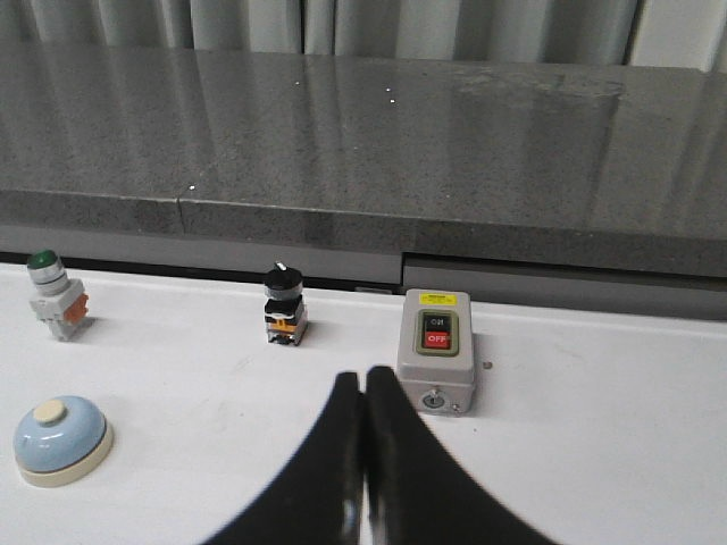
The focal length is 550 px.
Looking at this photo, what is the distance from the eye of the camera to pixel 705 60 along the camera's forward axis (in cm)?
86.5

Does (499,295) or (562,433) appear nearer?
(562,433)

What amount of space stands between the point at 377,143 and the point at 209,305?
0.26 m

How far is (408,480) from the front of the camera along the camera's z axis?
7.4cm

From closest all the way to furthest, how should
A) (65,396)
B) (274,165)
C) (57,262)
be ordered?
1. (65,396)
2. (57,262)
3. (274,165)

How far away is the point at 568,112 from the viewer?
0.72 m

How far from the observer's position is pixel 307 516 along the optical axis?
66 mm

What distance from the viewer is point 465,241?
0.50 metres

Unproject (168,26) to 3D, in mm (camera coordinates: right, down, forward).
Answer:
(-337, -396, 949)

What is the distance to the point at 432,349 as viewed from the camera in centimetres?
41.6

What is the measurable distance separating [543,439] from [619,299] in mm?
181

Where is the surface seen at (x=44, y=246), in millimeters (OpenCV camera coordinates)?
(-340, -14, 590)

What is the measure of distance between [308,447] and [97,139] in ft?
2.16

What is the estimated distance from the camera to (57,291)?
0.48 metres

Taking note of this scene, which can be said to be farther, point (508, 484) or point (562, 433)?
point (562, 433)

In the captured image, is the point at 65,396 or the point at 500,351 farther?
the point at 500,351

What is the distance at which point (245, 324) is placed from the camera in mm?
521

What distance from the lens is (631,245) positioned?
1.569 ft

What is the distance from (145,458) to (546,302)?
1.213ft

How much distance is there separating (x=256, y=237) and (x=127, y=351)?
0.495 ft

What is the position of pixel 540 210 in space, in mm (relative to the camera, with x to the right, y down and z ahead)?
(156, -45, 505)

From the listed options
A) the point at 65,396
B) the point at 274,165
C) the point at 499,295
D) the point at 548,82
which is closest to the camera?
the point at 65,396

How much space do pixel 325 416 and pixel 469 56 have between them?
91.0 centimetres
